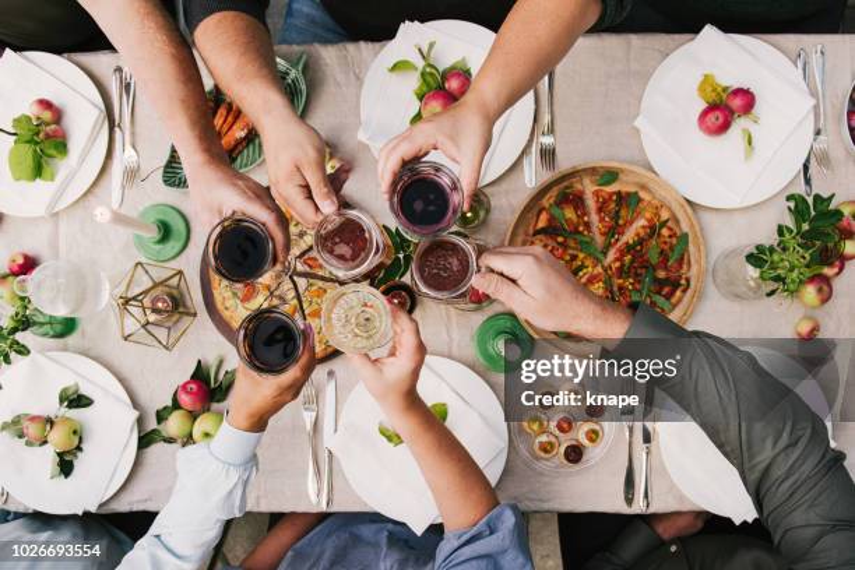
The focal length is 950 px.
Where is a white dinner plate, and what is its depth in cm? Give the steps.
Location: (710, 461)
Endpoints: (681, 489), (802, 366)
Size in pixels = √((802 − 681)² + (489 − 366)²) = 173 px
Actual size ≈ 24.9 cm
Depth = focal length × actual size / size in pixels = 950 × 24.9 / 173 = 136.7 cm
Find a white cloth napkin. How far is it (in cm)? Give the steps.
Location: (728, 145)
Endpoints: (661, 85), (785, 140)
Size in pixels = √((785 − 661)² + (140 − 85)²) = 136 px
Actual size ≈ 19.9 cm
Depth = focal length × actual size / size in pixels = 950 × 19.9 / 136 = 139.0 cm
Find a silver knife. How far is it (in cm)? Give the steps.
Location: (809, 151)
Endpoints: (802, 48), (808, 194)
Size in pixels = √((808 − 802)² + (194 − 48)²) = 146 px
Actual size ≈ 21.5 cm
Depth = focal length × actual size / size in pixels = 950 × 21.5 / 146 = 139.9 cm
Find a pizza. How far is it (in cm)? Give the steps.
Location: (615, 239)
Endpoints: (545, 194), (689, 287)
Size in pixels = √((689 − 545)² + (287 − 194)²) = 171 px
Actual size ≈ 25.1 cm
Depth = focal length × actual size / size in pixels = 950 × 25.1 / 171 = 139.4 cm
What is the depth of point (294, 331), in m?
1.245
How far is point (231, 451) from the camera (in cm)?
132.3
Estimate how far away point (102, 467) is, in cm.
142.1
